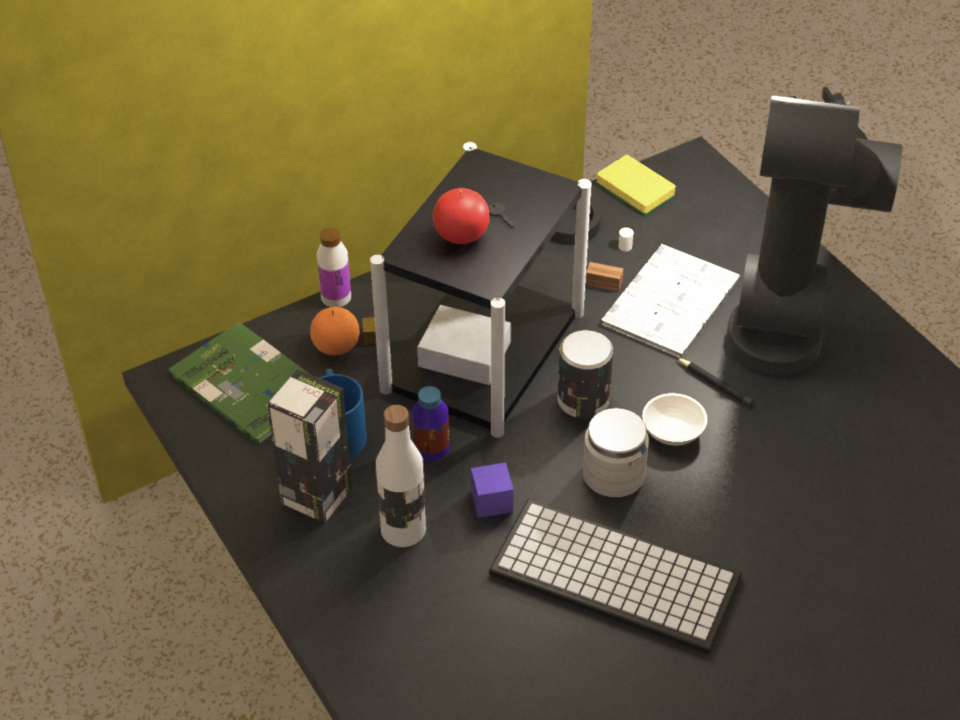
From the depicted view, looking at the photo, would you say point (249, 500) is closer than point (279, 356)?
Yes

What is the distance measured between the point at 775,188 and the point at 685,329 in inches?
12.07

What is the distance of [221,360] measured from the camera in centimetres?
238.2

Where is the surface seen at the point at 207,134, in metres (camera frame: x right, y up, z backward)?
(-0.441, 0.365, -2.643)

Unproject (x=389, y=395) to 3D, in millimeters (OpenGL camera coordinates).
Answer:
(-130, -51, -2346)

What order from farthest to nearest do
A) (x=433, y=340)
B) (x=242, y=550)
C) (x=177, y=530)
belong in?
(x=177, y=530)
(x=433, y=340)
(x=242, y=550)

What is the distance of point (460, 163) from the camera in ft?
7.562

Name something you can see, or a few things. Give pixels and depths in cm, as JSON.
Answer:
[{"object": "bowl", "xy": [674, 419], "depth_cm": 230.7}]

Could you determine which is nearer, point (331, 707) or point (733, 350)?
point (331, 707)

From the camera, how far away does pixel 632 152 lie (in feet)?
12.412

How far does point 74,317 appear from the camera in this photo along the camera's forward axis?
2.741 metres

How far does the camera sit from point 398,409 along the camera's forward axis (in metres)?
2.018

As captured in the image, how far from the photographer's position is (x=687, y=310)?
2.447 m

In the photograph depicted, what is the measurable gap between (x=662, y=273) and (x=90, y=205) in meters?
0.916

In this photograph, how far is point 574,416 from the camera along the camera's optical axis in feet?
7.580

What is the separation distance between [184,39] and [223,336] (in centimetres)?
47.0

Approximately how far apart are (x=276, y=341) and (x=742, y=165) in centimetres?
166.0

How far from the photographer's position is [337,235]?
239.2 cm
